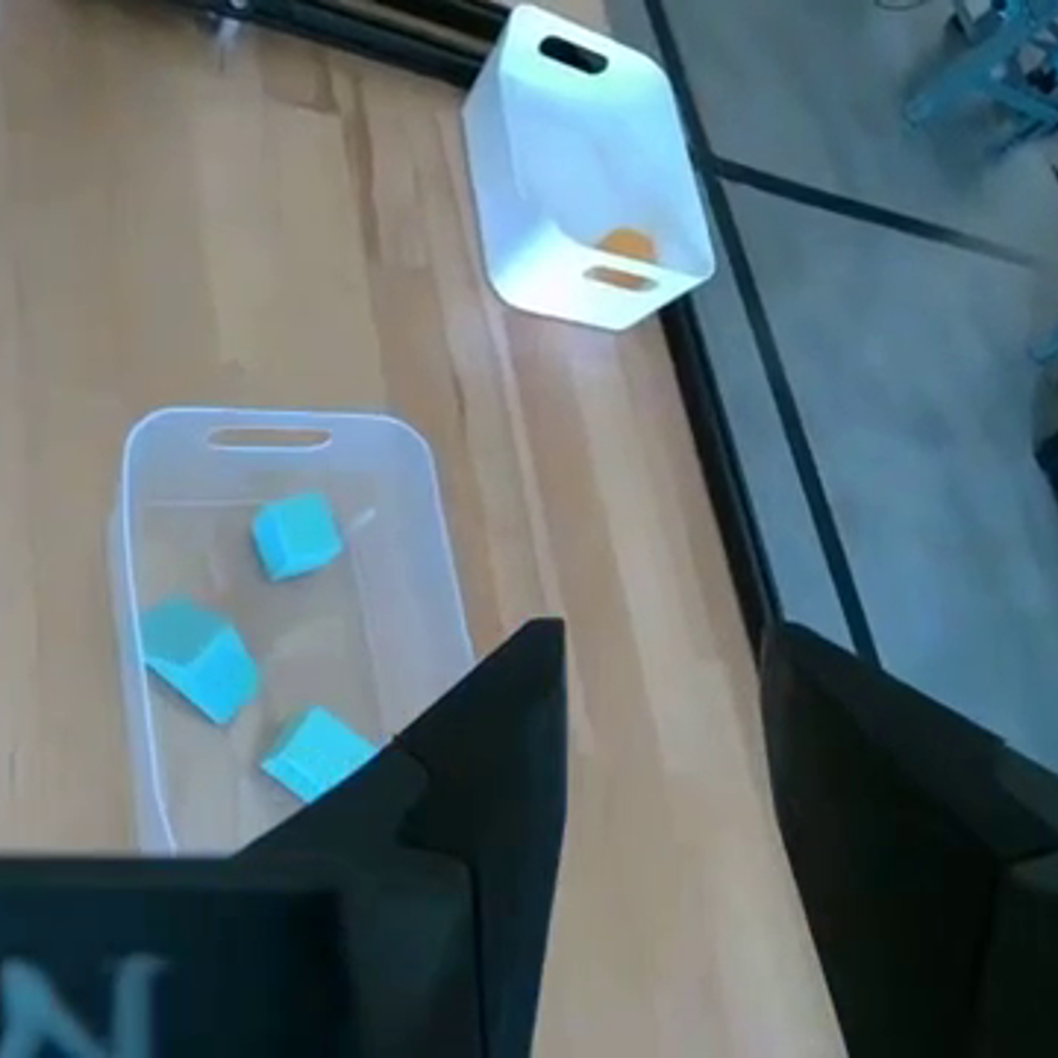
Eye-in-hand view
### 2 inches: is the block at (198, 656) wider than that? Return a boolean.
false

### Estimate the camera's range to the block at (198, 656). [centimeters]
41.4 centimeters

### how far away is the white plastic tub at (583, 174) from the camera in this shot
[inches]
28.5 inches

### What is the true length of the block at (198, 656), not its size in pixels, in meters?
0.059 meters

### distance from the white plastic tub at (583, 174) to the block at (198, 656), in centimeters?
48.1 centimeters

